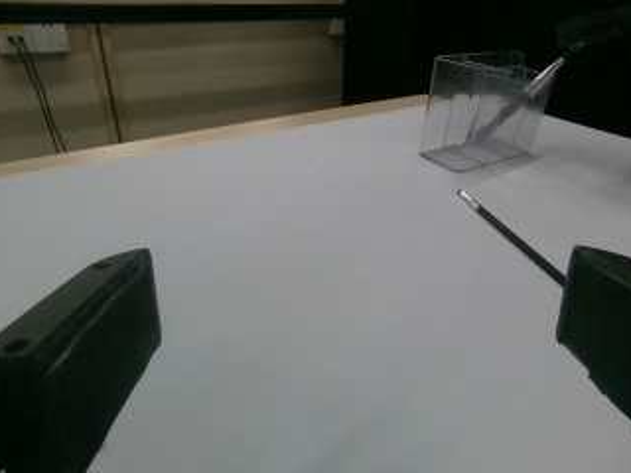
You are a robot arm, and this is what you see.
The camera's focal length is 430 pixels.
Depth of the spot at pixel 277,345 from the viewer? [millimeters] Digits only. 227
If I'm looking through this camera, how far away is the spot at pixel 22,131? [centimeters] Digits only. 125.6
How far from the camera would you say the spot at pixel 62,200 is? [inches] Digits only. 13.4
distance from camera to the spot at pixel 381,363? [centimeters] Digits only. 22.0
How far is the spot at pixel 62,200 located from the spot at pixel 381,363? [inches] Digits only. 11.0
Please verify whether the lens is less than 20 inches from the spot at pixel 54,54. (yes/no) No.
